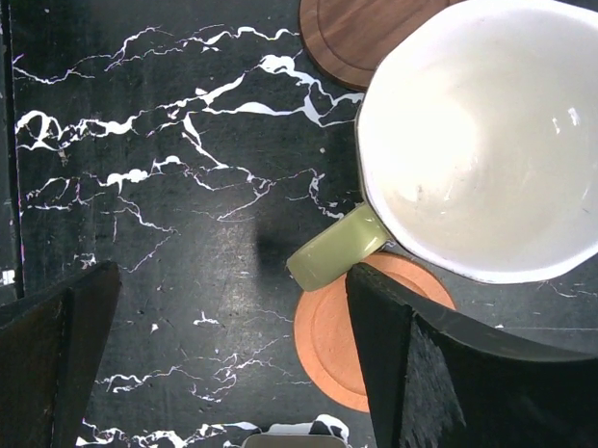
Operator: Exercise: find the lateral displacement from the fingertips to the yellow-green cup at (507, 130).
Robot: Right by 8.4 centimetres
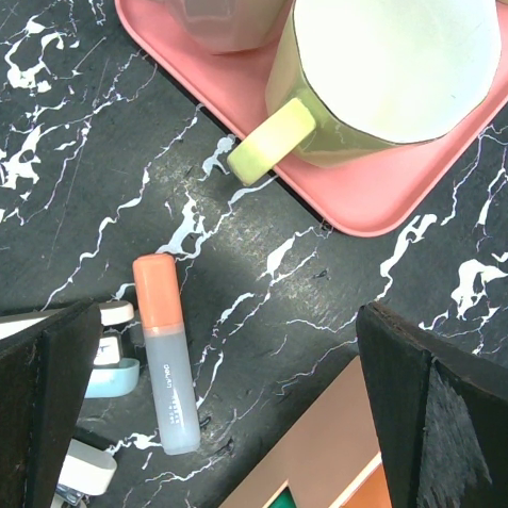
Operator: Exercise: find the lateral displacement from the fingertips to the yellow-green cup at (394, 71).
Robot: Right by 6.3 centimetres
